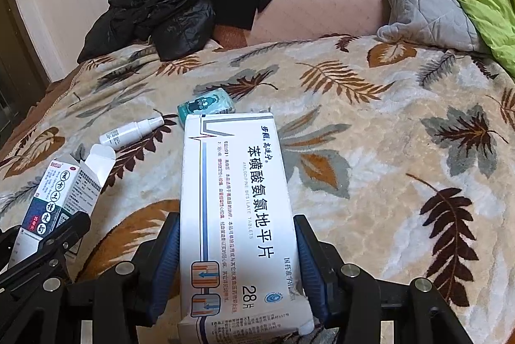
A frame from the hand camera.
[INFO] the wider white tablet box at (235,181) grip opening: 5.0 cm
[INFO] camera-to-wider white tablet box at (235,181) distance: 12.0 cm
